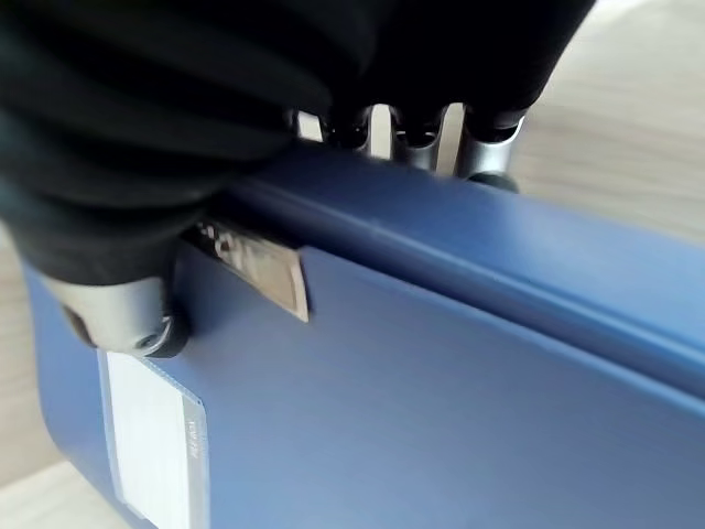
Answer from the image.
The camera depth at the point at (218, 489) is 10.9cm.
Given the point at (129, 421) and the point at (253, 380), the farther one from the lens is the point at (129, 421).
The distance separating the point at (142, 453) and the point at (253, 380) is roughly 7.5cm.
